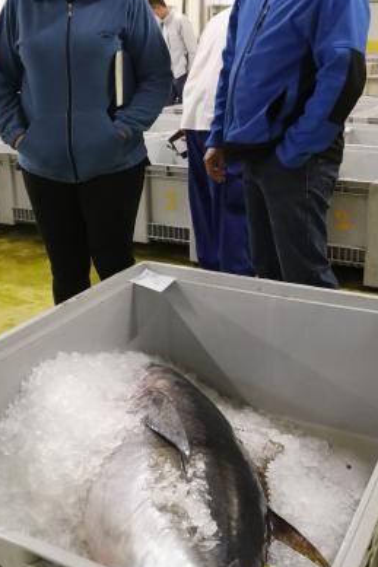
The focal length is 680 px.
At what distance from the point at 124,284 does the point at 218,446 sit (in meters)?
0.64

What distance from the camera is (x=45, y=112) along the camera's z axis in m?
2.04

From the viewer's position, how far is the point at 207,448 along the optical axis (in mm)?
1368

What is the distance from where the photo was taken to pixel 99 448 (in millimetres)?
1485

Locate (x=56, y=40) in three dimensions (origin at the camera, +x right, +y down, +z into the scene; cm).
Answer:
(-39, -71, 194)

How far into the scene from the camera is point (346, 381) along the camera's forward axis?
172 centimetres

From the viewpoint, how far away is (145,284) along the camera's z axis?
1864mm

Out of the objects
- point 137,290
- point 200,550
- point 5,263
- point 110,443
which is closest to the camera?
point 200,550

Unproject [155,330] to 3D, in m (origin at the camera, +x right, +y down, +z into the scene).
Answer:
(-0.09, 0.13, 1.94)

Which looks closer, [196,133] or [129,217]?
[129,217]

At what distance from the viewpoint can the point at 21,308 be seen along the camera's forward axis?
3348mm

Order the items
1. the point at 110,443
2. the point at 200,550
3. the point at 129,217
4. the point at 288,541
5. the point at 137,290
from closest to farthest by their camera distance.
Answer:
the point at 200,550, the point at 288,541, the point at 110,443, the point at 137,290, the point at 129,217

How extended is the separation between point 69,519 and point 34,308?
2073mm

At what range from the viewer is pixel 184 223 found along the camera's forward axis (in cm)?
380

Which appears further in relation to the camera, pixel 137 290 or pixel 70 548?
pixel 137 290

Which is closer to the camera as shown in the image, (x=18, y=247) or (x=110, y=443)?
(x=110, y=443)

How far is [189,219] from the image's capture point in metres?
3.77

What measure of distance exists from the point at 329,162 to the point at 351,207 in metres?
1.26

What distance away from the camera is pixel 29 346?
159 cm

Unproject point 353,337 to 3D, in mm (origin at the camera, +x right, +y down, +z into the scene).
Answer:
(410, 133, 1675)

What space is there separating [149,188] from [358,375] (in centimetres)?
237

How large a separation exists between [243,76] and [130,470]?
135 cm

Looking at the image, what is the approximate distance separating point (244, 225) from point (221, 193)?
0.62 feet
